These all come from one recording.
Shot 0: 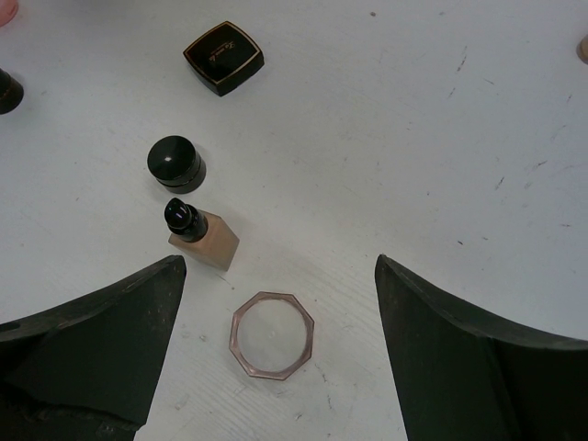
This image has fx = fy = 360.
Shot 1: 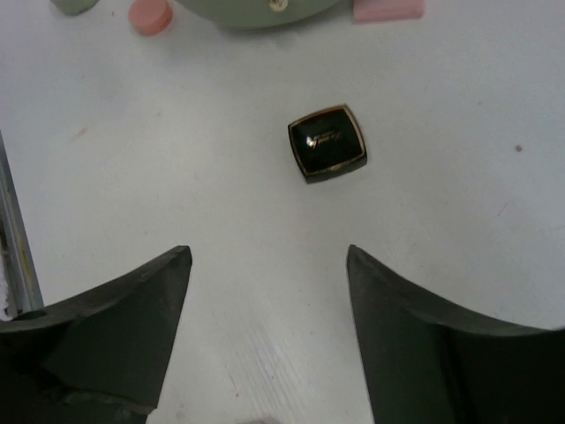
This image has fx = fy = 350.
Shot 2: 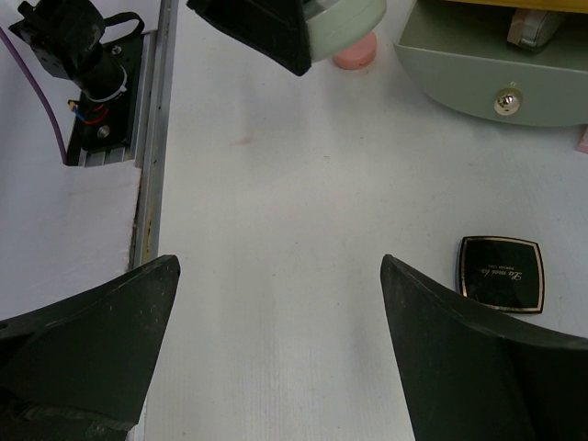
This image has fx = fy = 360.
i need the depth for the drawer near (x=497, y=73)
Around 304 mm
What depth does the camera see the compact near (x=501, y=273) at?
Around 306 mm
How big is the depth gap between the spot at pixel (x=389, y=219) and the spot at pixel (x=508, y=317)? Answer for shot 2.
Around 279 mm
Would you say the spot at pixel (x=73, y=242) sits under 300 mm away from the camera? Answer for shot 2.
No
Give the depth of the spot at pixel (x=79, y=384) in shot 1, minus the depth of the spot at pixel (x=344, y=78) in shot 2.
-371 mm
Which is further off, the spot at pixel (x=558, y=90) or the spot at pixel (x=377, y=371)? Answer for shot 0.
The spot at pixel (x=558, y=90)
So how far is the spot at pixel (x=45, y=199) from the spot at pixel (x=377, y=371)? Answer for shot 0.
Around 354 mm
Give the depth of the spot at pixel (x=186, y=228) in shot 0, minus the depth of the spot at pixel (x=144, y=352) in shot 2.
123 mm
